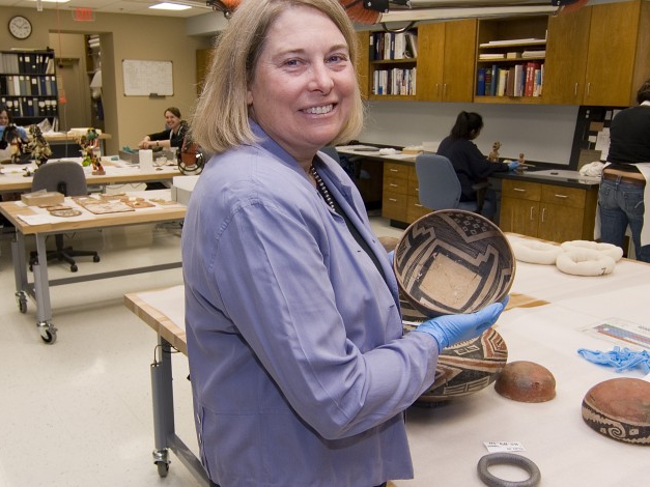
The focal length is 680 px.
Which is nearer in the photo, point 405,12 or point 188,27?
point 405,12

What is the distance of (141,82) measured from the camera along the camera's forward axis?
35.0 ft

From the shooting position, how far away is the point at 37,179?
4.64 metres

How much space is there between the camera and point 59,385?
3187 mm

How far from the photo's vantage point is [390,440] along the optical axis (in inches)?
45.1

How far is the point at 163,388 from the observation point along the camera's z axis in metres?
2.34

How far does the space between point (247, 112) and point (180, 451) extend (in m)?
1.59

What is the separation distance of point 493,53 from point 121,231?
3811 millimetres

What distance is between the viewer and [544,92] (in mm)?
5554

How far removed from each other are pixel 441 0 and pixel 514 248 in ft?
4.87

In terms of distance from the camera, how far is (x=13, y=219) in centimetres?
380

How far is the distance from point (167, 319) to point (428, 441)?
0.96 metres

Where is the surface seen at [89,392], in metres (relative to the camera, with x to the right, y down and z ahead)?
(-1.08, 0.68, 3.13)

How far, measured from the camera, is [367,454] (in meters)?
1.11

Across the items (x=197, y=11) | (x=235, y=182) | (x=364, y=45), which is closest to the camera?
(x=235, y=182)

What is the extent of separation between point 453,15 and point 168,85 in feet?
33.0

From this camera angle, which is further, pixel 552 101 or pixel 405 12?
pixel 552 101

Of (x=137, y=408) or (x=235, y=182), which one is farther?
(x=137, y=408)

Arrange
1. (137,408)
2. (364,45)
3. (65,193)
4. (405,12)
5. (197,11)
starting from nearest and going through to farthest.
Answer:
(405,12), (137,408), (65,193), (364,45), (197,11)

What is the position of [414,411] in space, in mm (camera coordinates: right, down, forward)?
(191, 361, 1464)

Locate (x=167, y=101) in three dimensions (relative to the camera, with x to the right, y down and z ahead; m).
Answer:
(-2.54, -2.30, 10.98)

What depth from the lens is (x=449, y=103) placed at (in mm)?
6831

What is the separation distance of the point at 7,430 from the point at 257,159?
2.34m
